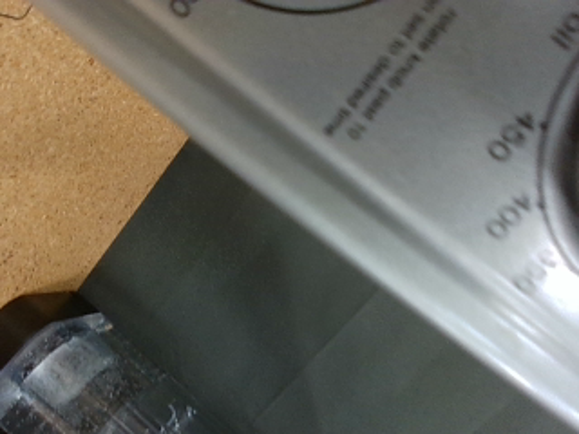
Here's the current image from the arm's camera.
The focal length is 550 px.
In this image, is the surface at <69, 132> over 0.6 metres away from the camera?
no

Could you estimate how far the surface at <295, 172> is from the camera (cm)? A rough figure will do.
about 7 centimetres

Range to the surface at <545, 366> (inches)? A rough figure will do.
about 3 inches

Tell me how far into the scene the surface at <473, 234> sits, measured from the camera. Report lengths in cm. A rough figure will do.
about 7 centimetres

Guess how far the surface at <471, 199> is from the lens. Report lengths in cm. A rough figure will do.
about 7 centimetres

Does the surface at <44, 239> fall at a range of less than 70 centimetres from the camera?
yes

